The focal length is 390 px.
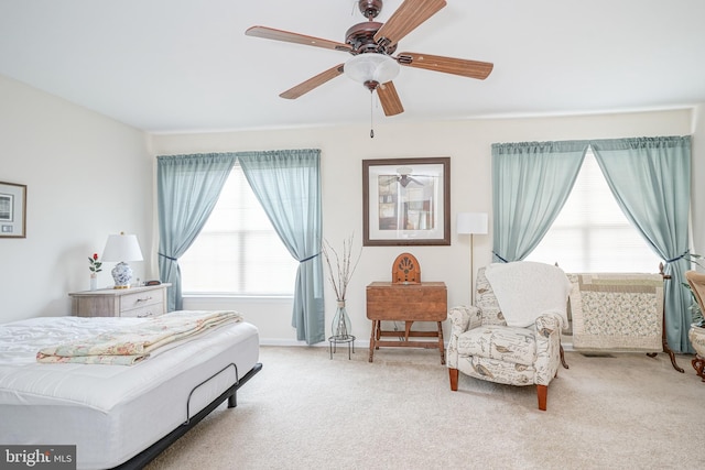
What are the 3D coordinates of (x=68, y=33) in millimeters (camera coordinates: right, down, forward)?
(-1637, -1164, 2266)

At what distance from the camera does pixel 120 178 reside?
3.98 meters

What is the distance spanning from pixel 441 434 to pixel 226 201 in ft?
10.7

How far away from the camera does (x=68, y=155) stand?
3.37m

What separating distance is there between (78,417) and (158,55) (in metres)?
2.16

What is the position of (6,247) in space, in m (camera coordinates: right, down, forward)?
(-2.52, 0.09, 2.86)

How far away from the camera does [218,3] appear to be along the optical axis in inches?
78.7

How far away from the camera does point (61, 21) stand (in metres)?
2.14

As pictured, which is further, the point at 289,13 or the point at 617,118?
the point at 617,118

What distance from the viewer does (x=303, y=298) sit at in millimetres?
4086

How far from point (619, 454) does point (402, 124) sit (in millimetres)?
3196

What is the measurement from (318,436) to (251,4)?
233 cm

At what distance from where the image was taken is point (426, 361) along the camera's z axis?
3.55m

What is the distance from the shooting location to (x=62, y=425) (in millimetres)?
1479

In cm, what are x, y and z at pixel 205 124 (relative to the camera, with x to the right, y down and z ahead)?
(-154, -115, 411)

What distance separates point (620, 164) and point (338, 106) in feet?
8.98

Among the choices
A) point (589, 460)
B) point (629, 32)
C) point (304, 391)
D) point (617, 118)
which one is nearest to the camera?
point (589, 460)

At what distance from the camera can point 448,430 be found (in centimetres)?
223

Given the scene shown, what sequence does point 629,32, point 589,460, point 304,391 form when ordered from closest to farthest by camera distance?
point 589,460 < point 629,32 < point 304,391

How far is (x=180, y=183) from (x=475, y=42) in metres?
3.36

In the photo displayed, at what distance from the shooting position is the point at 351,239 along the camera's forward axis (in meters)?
4.16

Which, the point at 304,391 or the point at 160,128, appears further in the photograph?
the point at 160,128
